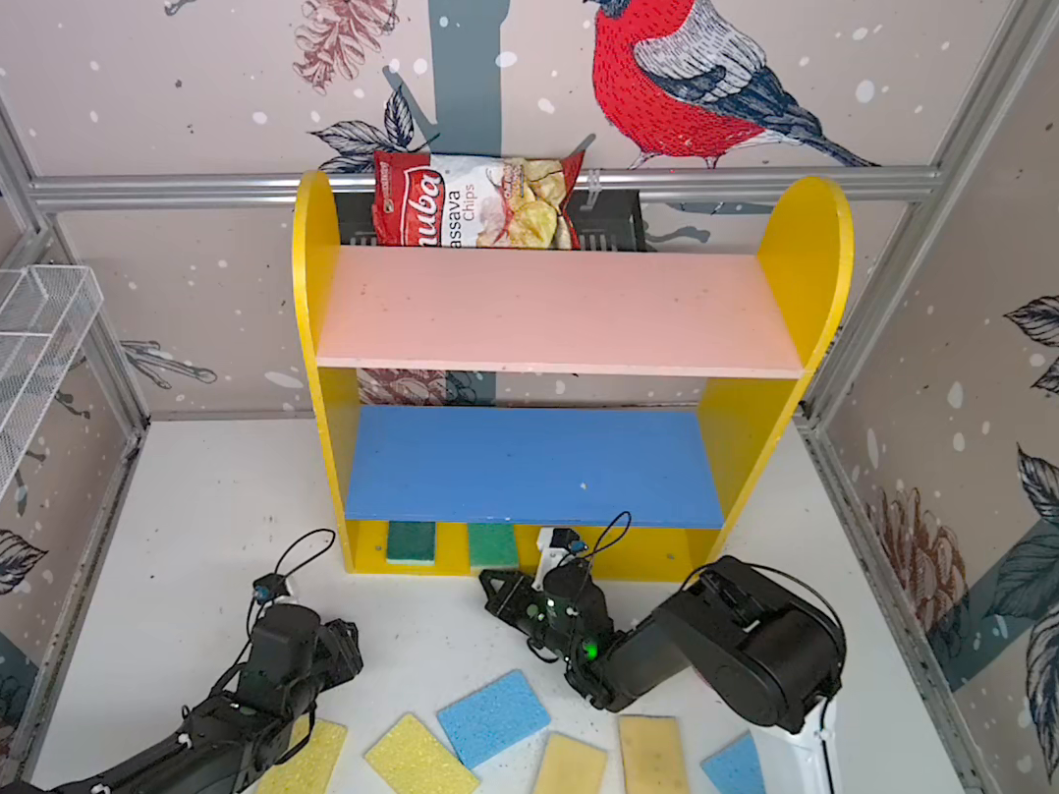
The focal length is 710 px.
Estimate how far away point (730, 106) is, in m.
0.90
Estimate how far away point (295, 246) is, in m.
0.66
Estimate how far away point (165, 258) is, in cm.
104.8
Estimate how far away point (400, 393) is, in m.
1.25
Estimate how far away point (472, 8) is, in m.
0.82
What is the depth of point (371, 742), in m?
0.88
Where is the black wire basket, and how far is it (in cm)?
(600, 219), 92.8 cm
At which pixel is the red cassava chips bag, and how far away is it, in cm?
(424, 199), 87.5 cm
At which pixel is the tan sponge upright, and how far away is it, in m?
(653, 776), 0.837 m
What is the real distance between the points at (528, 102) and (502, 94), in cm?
3.4
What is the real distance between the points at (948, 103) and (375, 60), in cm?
70.9
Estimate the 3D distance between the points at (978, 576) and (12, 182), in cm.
132.9
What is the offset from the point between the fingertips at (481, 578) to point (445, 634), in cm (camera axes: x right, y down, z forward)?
-5.1, 7.1, -3.4
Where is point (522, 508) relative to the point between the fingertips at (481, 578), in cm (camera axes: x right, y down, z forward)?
4.7, -10.2, -8.7
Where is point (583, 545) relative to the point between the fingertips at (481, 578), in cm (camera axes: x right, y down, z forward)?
12.7, -5.3, -7.7
